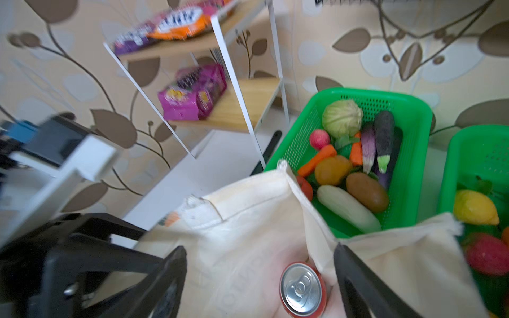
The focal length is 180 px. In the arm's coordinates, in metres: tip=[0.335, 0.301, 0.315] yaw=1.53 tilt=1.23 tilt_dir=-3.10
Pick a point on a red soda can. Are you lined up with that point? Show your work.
Red soda can: pixel (303, 289)
Going straight down, the gripper lands at: (295, 300)
Error right in the image ≈ 0.013 m
Error up in the image ≈ 0.010 m
Image right, in the arm's axes = (cos(yaw), sin(yaw)) = (cos(1.53), sin(1.53)) = (0.041, 0.999)
Image up, in the arm's axes = (-sin(yaw), cos(yaw)) = (-0.999, 0.041)
Move = error right × image right + error up × image up = 0.013 × (0.041, 0.999) + 0.010 × (-0.999, 0.041) = (-0.009, 0.013) m
Goal = tip + move = (0.335, 0.301) + (-0.009, 0.013) = (0.326, 0.314) m
Distance to move = √((-0.009)² + 0.013²) = 0.016 m
Lined up (within 0.02 m)? 0.016 < 0.02, so yes
